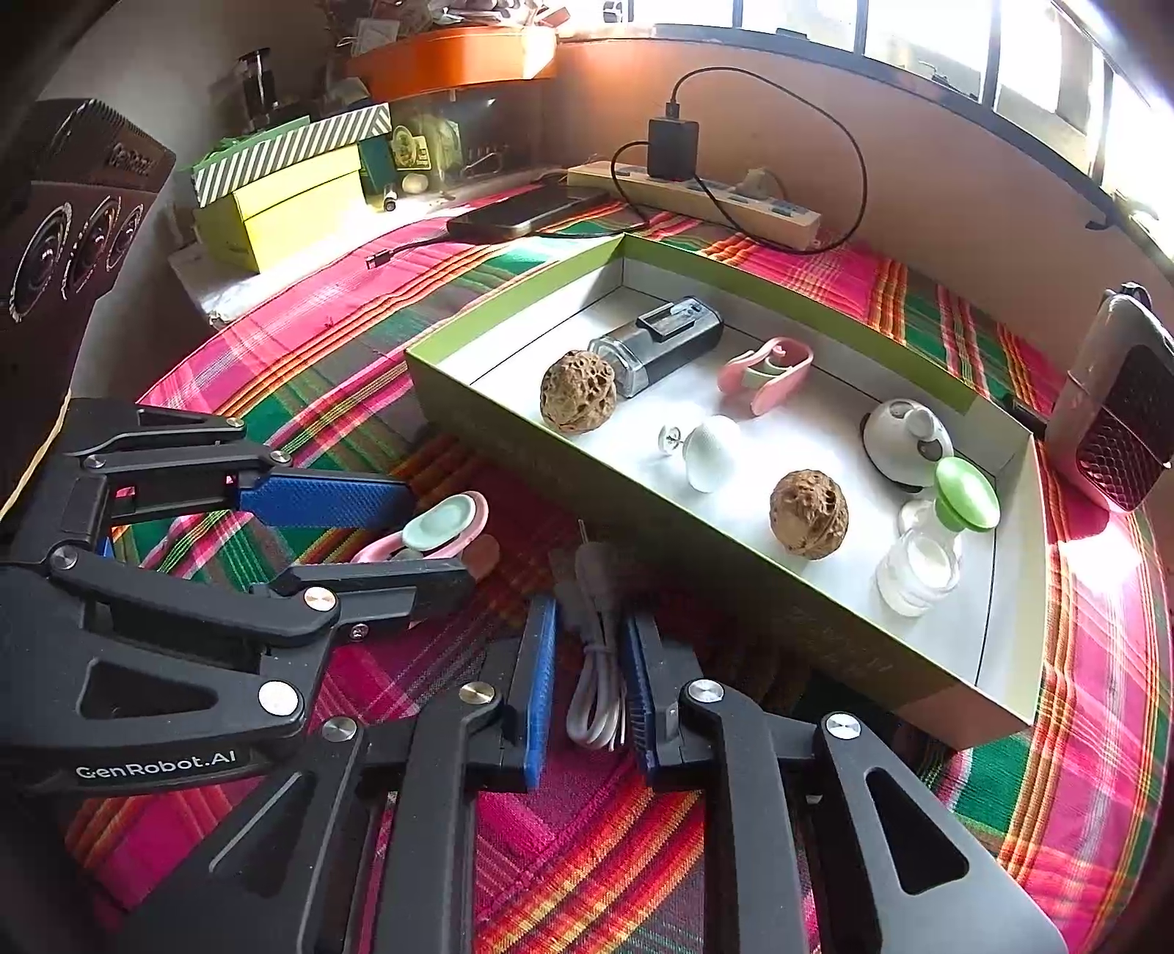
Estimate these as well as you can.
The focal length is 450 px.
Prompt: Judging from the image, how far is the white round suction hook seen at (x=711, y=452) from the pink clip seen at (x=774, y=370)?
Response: 7.2 centimetres.

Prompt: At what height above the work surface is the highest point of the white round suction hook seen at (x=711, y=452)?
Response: 2.7 centimetres.

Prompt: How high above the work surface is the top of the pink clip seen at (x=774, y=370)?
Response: 2.0 centimetres.

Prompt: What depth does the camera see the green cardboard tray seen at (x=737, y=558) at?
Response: 10.6 centimetres.

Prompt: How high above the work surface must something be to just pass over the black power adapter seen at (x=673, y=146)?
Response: 9.3 centimetres.

